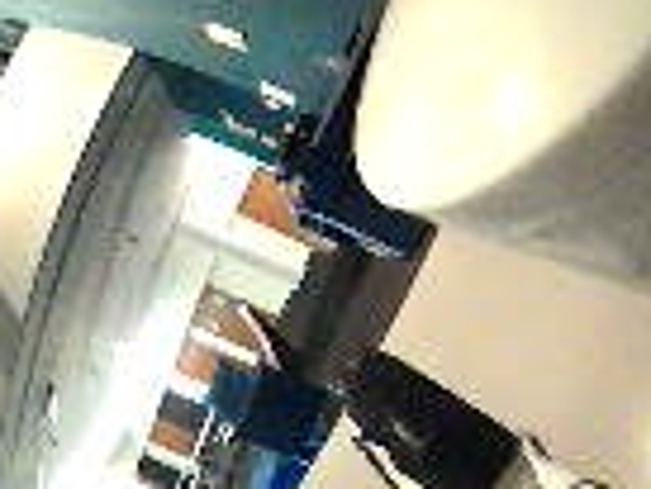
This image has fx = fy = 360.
Q1. Say which is nearer to the lens: the point at x=197, y=45 or the point at x=249, y=348.
A1. the point at x=197, y=45

Q2. From the camera, how far is the point at x=92, y=472? Report lengths in meters.
A2. about 4.43 metres

Q3. Is the distance from the camera to the point at x=49, y=187 greater than the distance to the point at x=178, y=83?
A3. no

Q4. Work out how far the point at x=40, y=144 is from the camera's viewpoint. Report lengths in meters.
A4. about 2.84 metres

